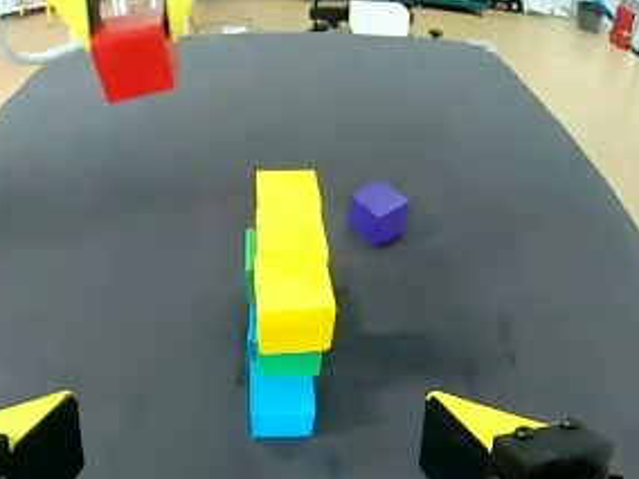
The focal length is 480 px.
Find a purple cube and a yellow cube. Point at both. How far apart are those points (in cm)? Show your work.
Purple cube: at (376, 205), depth ~ 32.0 cm
Yellow cube: at (295, 311), depth ~ 18.2 cm
Gap across the image ~ 8.0 cm
Depth gap = 32.0 - 18.2 = 13.8 cm
Straight-line distance = sqrt(gap across the image**2 + depth gap**2) = sqrt(8.0**2 + 13.8**2) = 16.0 cm
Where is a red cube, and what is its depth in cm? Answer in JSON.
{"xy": [131, 48], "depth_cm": 17.8}
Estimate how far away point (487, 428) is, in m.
0.079
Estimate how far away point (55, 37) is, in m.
3.106
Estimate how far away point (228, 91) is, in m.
0.516
